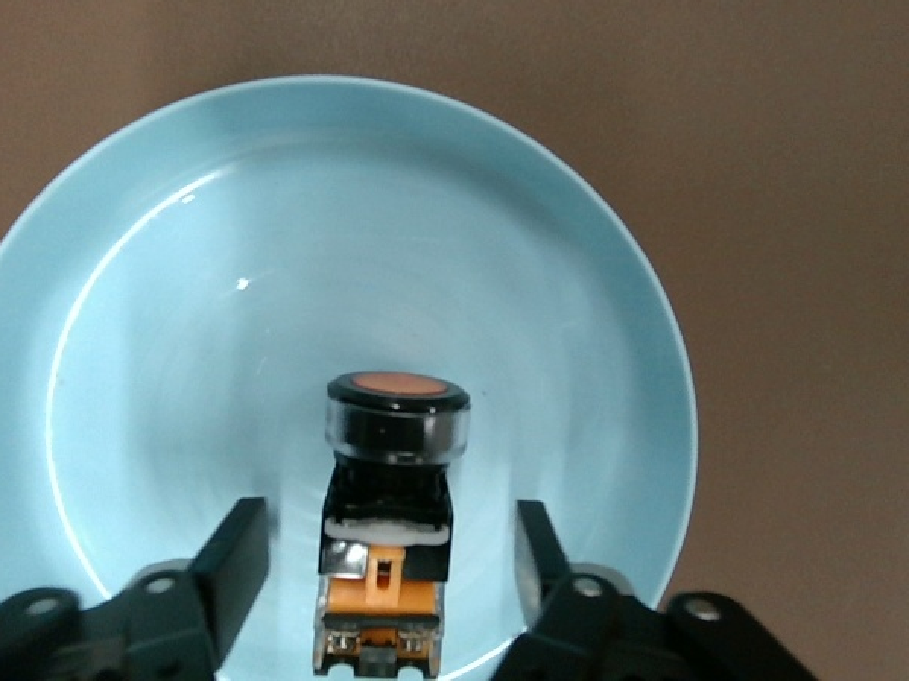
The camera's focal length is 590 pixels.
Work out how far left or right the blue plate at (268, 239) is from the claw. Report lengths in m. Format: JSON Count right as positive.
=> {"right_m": -0.031}
